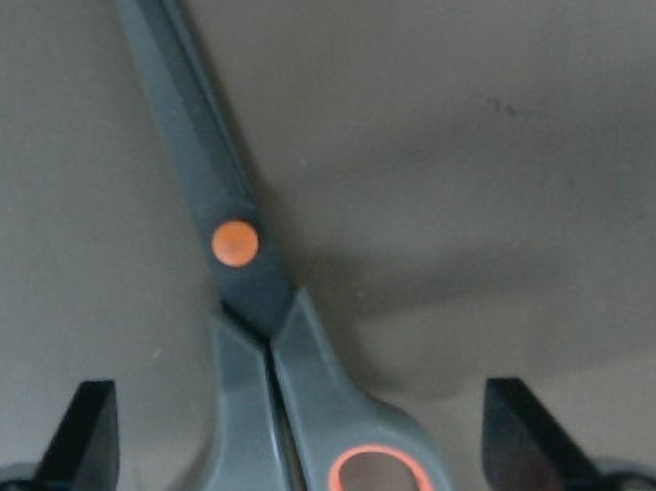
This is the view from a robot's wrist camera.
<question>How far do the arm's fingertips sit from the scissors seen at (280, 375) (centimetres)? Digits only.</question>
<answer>2</answer>
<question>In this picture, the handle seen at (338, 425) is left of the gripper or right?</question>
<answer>right</answer>
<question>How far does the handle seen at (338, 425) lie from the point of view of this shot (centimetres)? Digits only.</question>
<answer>17</answer>
